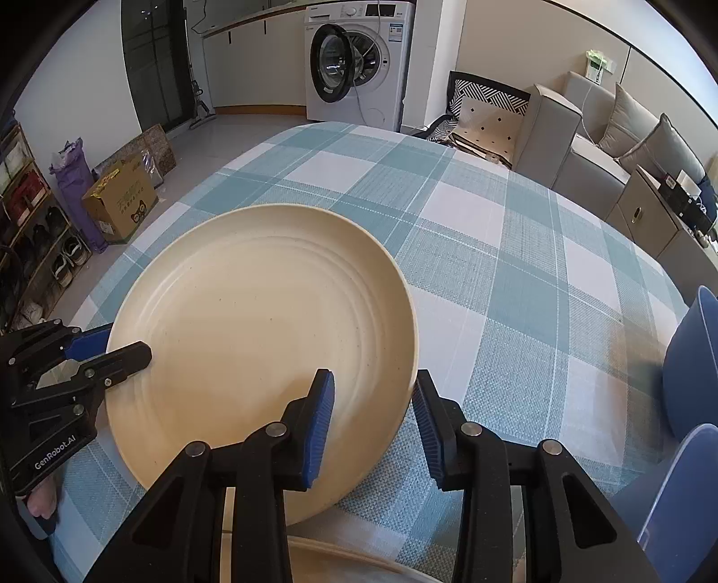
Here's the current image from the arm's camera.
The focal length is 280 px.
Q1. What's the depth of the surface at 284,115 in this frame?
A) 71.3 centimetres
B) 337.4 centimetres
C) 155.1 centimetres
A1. C) 155.1 centimetres

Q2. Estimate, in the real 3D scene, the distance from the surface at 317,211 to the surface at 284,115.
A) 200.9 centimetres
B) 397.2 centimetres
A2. A) 200.9 centimetres

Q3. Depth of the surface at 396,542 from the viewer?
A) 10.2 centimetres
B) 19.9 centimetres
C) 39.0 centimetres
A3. A) 10.2 centimetres

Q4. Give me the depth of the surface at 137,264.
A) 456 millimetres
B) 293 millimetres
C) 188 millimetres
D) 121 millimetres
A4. C) 188 millimetres

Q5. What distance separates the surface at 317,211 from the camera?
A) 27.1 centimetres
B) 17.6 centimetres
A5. B) 17.6 centimetres

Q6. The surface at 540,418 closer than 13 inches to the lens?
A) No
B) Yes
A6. B) Yes

